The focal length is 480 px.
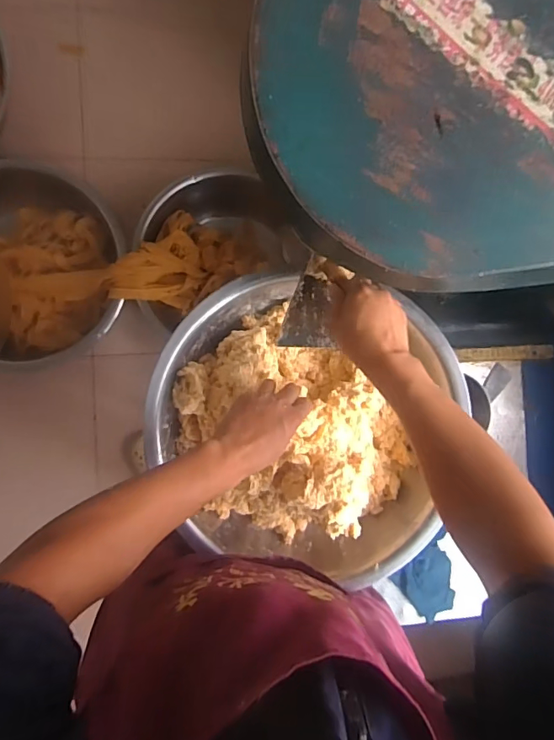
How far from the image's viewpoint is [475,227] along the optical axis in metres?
0.342

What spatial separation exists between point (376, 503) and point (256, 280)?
0.389 m

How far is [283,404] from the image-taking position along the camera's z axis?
0.539m

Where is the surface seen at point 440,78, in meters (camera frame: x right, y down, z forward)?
(0.116, -0.206, 0.336)

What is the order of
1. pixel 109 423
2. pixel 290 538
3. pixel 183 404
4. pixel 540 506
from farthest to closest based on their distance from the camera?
1. pixel 109 423
2. pixel 290 538
3. pixel 183 404
4. pixel 540 506

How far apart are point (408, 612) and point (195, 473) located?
2.454 feet

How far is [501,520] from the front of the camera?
391 millimetres

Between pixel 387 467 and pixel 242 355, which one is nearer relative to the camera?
pixel 242 355

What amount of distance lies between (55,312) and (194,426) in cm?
86.1

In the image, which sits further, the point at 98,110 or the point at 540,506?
the point at 98,110

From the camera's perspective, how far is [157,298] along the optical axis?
1.317 meters

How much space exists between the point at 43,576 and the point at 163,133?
4.699 ft

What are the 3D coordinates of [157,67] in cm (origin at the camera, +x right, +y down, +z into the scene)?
(-36.6, -93.0, 146.2)

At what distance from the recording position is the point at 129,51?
144.7 cm

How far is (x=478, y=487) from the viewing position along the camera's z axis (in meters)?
0.414

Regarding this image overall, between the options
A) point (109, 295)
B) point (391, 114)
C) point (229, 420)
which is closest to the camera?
point (391, 114)

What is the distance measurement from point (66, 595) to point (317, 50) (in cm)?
45.7

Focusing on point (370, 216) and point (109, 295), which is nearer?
point (370, 216)

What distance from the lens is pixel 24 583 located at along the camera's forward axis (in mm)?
376

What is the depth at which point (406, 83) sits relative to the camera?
332 millimetres

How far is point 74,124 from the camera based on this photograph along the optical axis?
1397 millimetres

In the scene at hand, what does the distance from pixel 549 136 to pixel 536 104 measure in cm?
2.5

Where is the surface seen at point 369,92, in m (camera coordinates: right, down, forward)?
(0.064, -0.191, 0.328)
